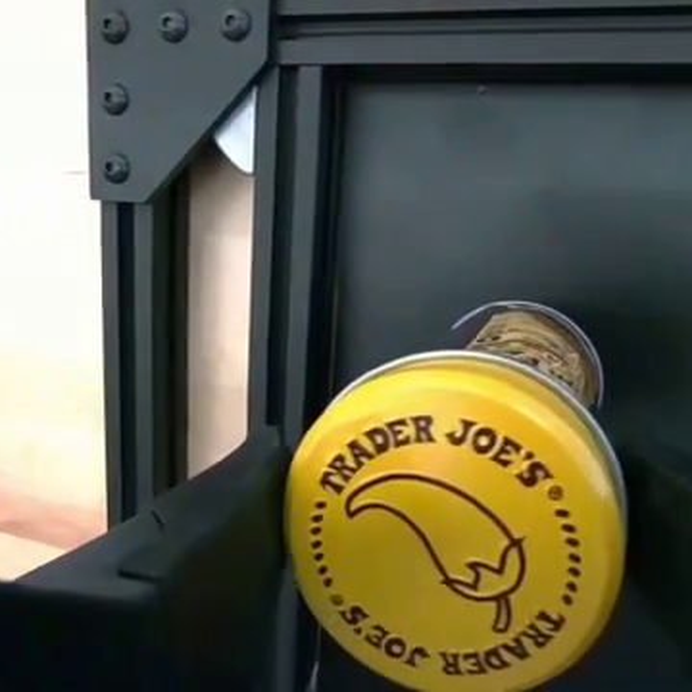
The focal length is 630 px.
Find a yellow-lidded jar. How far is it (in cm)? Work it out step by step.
Location: (456, 523)
Endpoints: (288, 551), (621, 472)
Span in the image = sqrt((621 - 288)^2 + (551 - 472)^2) = 342 px
Actual span: about 4.8 cm
Depth = focal length * actual span / span in the image = 630 * 4.8 / 342 = 8.8 cm
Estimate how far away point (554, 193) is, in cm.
17.5
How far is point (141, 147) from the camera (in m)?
0.184
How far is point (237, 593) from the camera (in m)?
0.077
